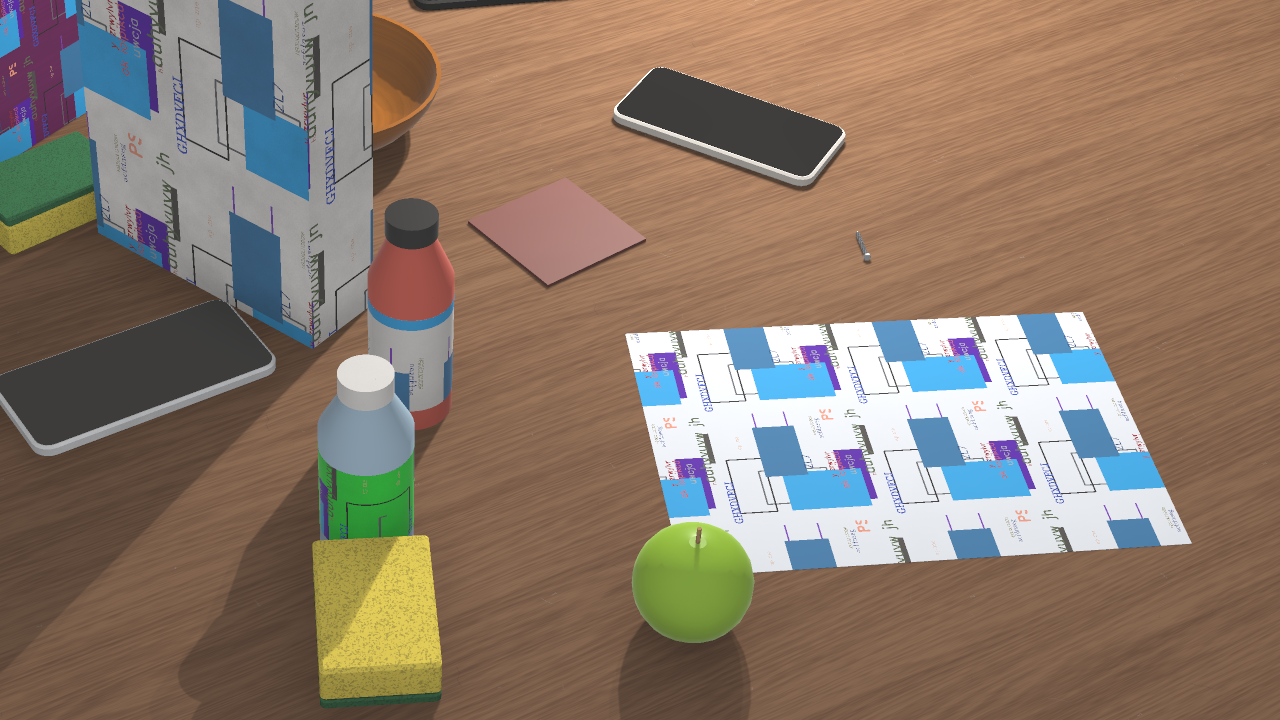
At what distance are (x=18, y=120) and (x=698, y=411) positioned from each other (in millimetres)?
497

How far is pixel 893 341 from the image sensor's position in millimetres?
1463

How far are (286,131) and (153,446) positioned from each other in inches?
7.74

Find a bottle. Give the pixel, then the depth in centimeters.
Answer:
(414, 309), 131.1 centimeters

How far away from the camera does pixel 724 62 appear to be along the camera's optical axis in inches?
66.61

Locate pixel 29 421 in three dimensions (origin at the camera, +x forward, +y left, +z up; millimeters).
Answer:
(1340, 349, -35)

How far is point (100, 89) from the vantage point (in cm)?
140.8

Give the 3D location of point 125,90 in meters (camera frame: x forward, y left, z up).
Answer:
(1.394, 0.306, 0.160)

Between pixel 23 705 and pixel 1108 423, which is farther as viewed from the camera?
pixel 1108 423

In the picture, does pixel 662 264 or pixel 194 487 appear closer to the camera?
pixel 194 487

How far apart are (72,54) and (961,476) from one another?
65.0 centimetres

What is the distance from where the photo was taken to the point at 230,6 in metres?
1.297

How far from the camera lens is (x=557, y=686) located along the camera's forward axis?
1.227m

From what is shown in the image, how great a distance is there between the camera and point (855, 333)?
146.7 centimetres

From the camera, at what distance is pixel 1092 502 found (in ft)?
4.474

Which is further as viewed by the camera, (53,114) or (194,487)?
(53,114)

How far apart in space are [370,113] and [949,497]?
15.88 inches

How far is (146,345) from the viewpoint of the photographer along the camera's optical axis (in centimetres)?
139.8
